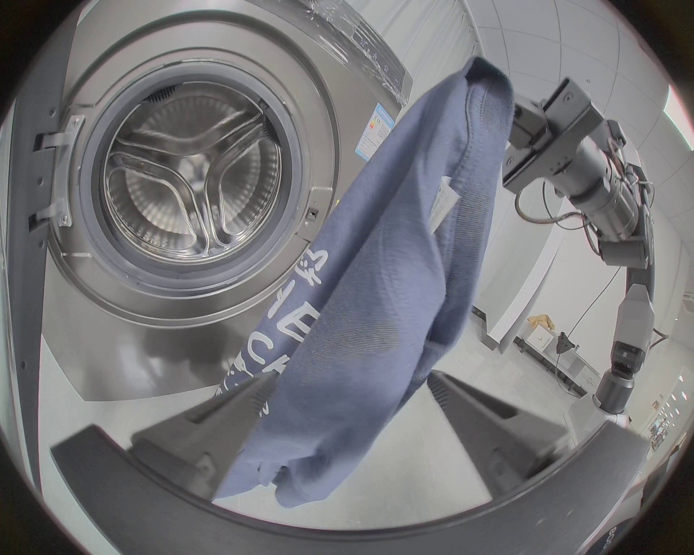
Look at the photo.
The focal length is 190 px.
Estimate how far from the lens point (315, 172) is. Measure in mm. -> 289
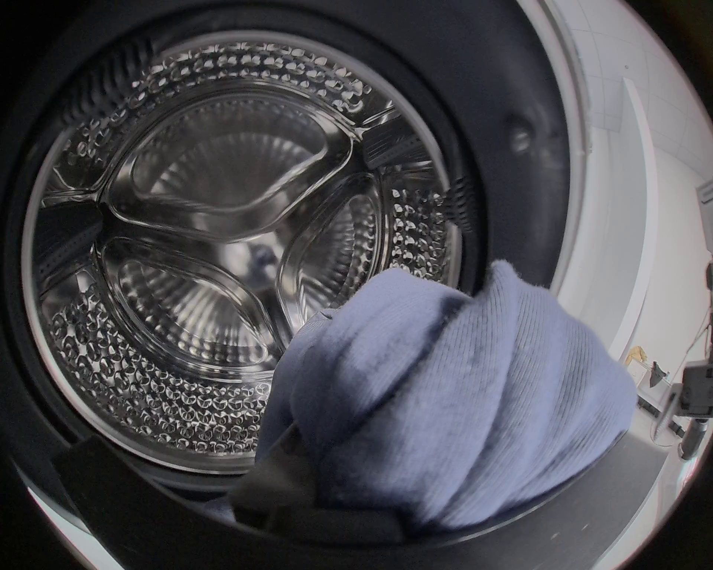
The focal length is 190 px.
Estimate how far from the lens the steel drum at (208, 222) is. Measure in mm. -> 215
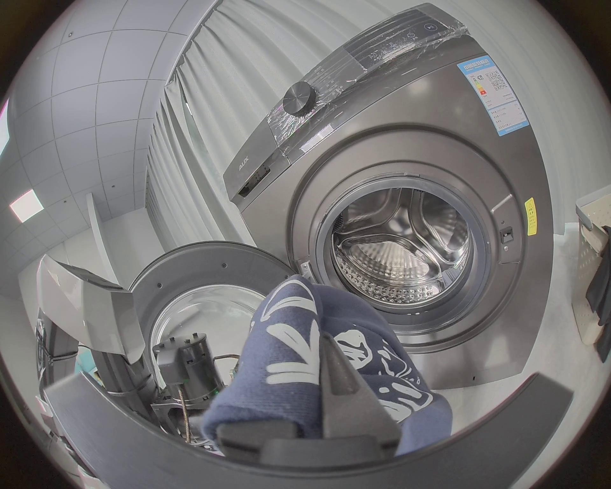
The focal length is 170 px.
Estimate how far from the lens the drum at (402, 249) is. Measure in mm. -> 520
